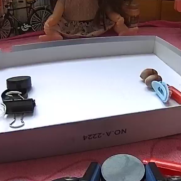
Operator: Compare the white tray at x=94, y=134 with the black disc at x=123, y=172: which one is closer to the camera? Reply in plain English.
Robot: It looks like the black disc is nearer.
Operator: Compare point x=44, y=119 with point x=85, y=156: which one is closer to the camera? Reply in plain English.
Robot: It looks like point x=85, y=156 is nearer.
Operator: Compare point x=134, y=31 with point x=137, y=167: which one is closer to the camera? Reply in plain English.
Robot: It looks like point x=137, y=167 is nearer.
